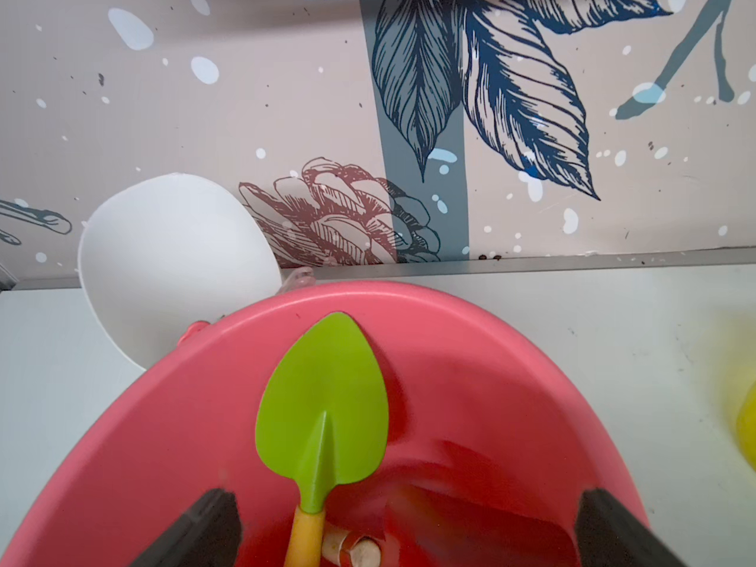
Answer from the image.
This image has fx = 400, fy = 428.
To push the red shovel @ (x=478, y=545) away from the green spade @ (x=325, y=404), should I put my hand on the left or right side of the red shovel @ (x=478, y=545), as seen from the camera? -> left
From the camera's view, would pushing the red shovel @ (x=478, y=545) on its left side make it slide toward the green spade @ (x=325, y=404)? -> no
